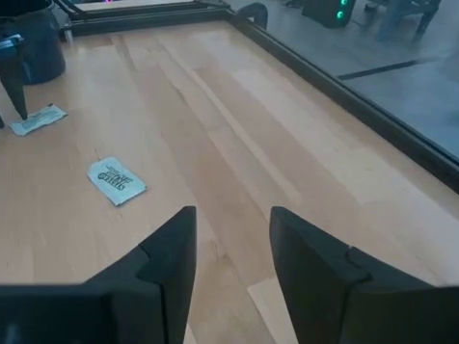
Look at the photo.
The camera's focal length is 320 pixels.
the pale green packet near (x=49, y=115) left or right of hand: Left.
